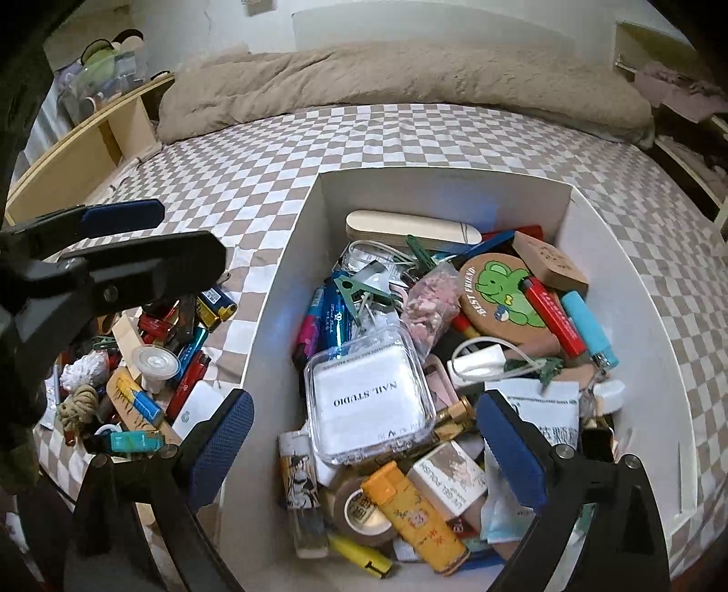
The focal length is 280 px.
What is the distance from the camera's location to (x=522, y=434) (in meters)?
0.074

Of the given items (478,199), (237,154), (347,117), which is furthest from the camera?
(347,117)

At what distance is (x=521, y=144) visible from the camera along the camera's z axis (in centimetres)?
49.4

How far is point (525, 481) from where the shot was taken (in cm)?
6.4

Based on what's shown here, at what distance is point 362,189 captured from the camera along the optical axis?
25.0 cm

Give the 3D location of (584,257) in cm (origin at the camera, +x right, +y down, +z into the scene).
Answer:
(21.1, -5.4, 20.9)

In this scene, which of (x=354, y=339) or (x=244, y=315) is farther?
(x=244, y=315)

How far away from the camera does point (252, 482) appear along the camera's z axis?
11.5 centimetres

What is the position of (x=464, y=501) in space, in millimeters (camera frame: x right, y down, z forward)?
(51, 97, 115)

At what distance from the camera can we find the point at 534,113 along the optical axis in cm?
59.3

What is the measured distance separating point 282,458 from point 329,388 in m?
0.054

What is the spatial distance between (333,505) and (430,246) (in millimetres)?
227

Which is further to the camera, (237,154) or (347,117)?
(347,117)

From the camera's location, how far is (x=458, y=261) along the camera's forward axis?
23.9 centimetres

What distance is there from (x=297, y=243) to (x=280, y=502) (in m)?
0.174

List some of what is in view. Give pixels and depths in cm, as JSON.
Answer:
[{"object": "red lighter", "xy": [553, 317], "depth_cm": 18.2}, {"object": "white printed packet", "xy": [546, 410], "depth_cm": 13.3}, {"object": "blue lighter", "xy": [589, 335], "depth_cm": 16.9}, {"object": "NAIL STUDIO case", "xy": [369, 396], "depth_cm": 16.2}, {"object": "green animal", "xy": [505, 296], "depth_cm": 20.7}]

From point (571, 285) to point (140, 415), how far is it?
1.426 feet

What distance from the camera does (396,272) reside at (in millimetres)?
225
